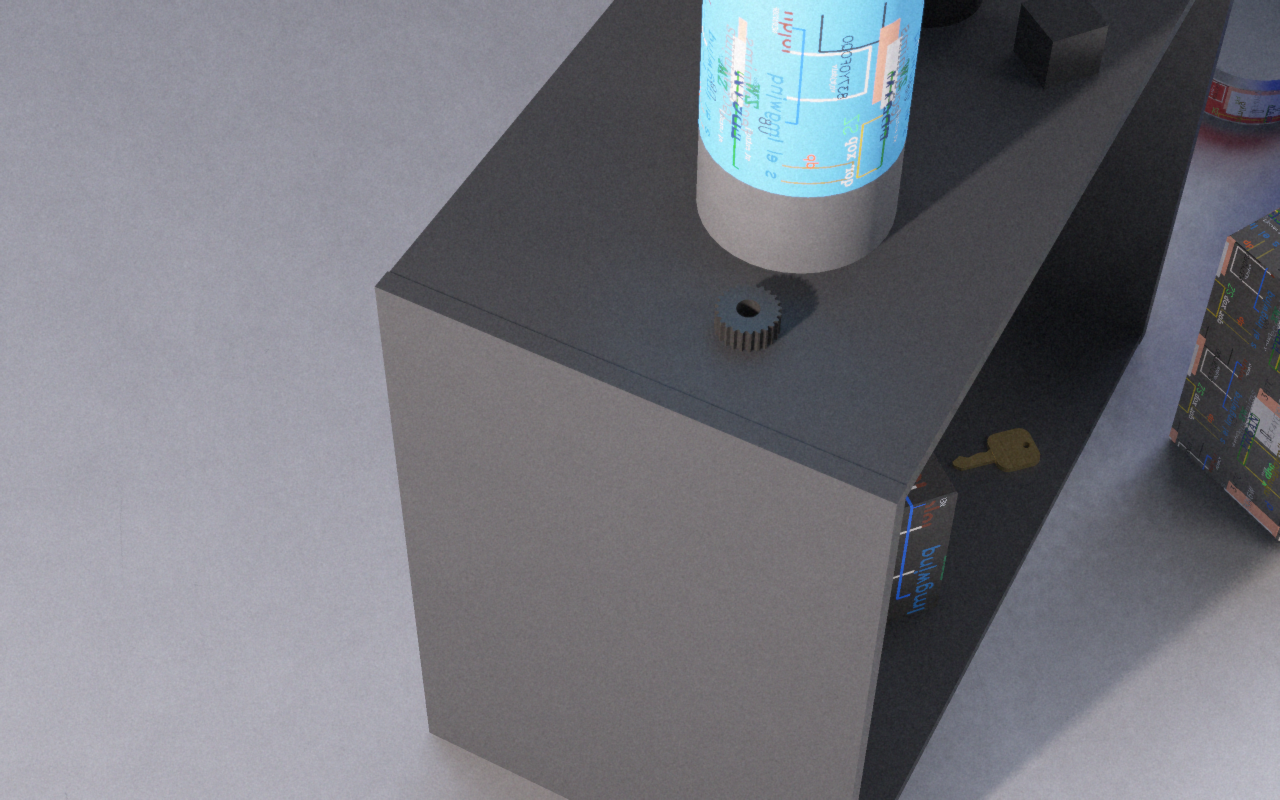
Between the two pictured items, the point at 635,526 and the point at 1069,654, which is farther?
the point at 1069,654

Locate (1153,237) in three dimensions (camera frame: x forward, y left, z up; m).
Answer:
(1.179, -0.263, 0.083)

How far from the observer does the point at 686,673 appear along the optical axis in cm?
92.8

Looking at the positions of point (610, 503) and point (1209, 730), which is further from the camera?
point (1209, 730)

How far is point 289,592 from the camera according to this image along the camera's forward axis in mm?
1132

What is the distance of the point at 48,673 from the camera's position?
110.1 cm

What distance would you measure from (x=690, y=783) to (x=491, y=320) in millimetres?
262

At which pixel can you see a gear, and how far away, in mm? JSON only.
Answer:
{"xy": [747, 318], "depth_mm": 821}

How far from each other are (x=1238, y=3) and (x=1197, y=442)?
32.5 cm

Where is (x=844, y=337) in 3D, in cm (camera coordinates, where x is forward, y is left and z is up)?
(82.9, -7.4, 2.3)

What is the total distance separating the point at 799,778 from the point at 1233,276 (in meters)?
0.338

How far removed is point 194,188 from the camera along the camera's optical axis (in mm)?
1310

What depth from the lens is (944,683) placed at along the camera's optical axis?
1.090 meters

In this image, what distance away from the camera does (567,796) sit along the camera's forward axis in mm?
1058

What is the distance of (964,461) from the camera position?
3.845 feet

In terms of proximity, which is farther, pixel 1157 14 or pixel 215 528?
pixel 215 528

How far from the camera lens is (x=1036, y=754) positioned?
1.076m

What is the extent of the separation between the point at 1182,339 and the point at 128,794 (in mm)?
598
